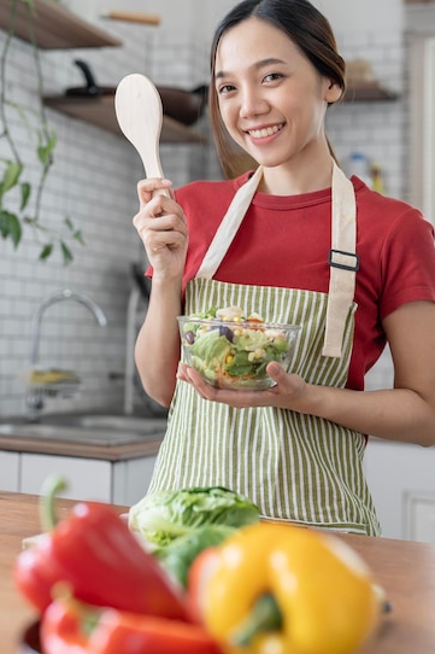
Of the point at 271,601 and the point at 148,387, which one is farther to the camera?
the point at 148,387

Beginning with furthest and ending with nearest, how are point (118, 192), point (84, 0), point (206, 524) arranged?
1. point (118, 192)
2. point (84, 0)
3. point (206, 524)

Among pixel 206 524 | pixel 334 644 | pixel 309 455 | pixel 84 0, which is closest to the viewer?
pixel 334 644

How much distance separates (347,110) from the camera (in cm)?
424

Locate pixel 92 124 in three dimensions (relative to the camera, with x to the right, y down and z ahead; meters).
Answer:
(-0.52, -0.83, 3.88)

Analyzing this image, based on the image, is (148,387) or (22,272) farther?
(22,272)

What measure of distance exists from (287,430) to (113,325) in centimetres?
264

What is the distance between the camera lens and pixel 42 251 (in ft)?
11.2

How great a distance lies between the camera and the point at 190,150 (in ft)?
14.0

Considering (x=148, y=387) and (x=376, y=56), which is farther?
(x=376, y=56)

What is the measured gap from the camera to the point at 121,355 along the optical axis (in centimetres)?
424

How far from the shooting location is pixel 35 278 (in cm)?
353

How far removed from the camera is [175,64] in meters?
4.28

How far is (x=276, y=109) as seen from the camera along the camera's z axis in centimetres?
159

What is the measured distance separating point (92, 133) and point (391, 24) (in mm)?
1422

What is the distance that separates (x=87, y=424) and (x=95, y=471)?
0.99 meters

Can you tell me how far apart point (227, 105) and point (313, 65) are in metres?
0.17

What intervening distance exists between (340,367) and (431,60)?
9.52ft

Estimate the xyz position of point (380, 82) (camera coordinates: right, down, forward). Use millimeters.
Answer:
(719, -1078, 4161)

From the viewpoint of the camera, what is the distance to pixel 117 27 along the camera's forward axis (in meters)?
4.05

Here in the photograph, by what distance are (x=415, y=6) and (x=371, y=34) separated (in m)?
0.22

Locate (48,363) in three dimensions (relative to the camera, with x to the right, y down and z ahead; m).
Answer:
(-0.65, 0.14, 3.64)

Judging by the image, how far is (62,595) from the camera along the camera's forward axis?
657mm
